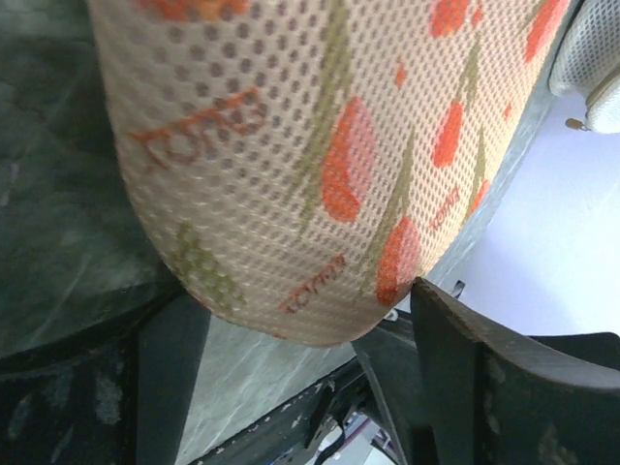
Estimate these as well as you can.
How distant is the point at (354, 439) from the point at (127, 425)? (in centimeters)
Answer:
I get 45.1 centimeters.
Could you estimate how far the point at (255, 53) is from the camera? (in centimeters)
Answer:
Approximately 7.2 centimeters.
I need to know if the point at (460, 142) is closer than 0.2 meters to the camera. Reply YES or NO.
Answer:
YES
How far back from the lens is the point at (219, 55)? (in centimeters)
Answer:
Estimated at 6.9 centimeters.
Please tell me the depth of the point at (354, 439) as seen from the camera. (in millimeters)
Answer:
Around 482 millimeters.
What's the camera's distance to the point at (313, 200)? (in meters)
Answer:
Around 0.097 meters.
